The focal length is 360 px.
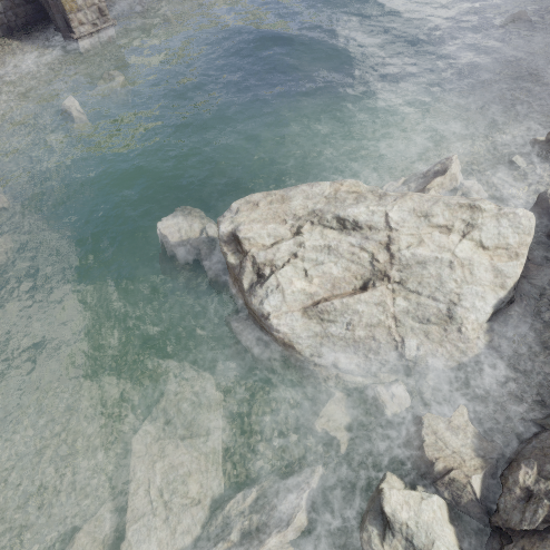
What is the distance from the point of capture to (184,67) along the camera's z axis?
58.9 ft

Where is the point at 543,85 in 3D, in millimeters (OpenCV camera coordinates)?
(9712, -6829, 13716)

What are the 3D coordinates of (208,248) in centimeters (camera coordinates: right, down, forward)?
(-193, -73, 1028)

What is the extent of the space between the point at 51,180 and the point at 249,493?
13100 mm

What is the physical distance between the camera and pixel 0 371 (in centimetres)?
959

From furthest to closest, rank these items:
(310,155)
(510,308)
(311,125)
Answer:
1. (311,125)
2. (310,155)
3. (510,308)

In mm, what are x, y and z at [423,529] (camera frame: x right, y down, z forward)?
(2428, 4182, 5716)

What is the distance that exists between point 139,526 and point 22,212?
37.1ft

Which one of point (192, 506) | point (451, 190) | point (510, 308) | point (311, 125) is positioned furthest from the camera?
point (311, 125)

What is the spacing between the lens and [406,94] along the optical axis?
16.1 m

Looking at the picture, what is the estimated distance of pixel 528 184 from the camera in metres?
10.8

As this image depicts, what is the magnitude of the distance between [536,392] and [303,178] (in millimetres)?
9711

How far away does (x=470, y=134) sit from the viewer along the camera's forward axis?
523 inches

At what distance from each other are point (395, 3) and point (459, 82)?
8570mm

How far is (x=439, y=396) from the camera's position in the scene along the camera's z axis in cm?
780

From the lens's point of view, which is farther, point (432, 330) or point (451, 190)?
point (451, 190)

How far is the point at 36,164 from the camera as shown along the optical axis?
45.3 ft

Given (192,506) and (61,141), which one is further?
(61,141)

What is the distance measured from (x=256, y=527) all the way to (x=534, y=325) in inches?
289

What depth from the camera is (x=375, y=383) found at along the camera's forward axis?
318 inches

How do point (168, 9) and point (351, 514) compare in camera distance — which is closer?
point (351, 514)

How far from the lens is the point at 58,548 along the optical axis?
719cm

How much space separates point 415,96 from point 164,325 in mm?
14057
